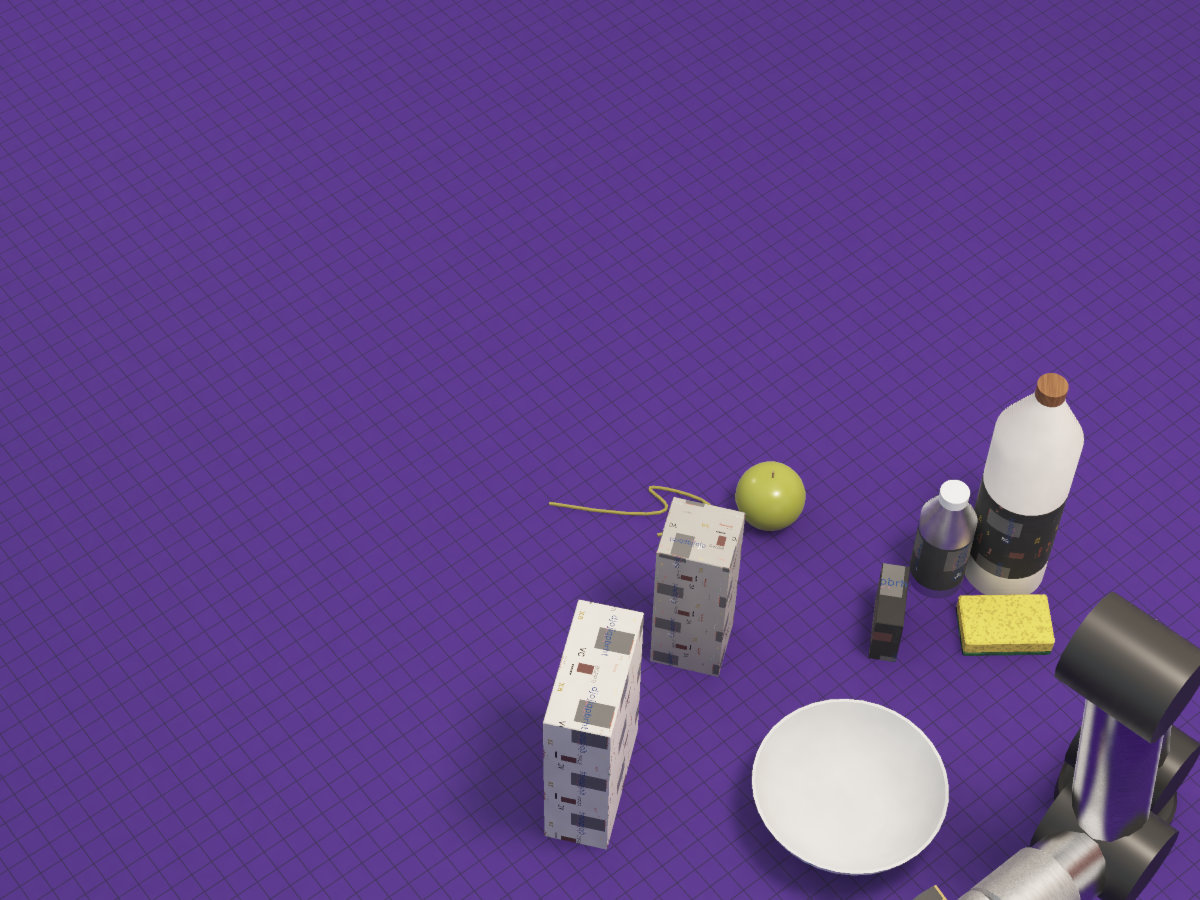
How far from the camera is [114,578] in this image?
2411mm

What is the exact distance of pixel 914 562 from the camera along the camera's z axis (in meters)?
2.391

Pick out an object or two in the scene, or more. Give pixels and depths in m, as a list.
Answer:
- bottle (943,542): 2.328 m
- sponge (1004,625): 2.360 m

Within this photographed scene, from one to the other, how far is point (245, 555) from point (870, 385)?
72.9 centimetres

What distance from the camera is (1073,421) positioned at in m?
2.224

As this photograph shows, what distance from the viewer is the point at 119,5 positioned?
294.6 centimetres

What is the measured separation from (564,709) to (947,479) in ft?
2.093

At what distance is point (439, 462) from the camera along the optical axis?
2.509 m

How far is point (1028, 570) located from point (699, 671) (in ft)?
1.183

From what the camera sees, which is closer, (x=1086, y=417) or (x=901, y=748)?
(x=901, y=748)

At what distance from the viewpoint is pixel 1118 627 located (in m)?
1.876

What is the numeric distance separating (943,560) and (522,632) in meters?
0.445

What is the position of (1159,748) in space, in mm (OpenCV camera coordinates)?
(477, 254, 1932)

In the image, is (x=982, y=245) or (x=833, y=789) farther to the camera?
(x=982, y=245)

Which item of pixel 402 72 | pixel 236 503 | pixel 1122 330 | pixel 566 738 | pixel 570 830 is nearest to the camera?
pixel 566 738

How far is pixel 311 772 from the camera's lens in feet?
7.462

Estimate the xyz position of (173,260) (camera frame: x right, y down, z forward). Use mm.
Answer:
(-505, -224, 2683)

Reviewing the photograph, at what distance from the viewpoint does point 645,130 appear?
9.259 feet
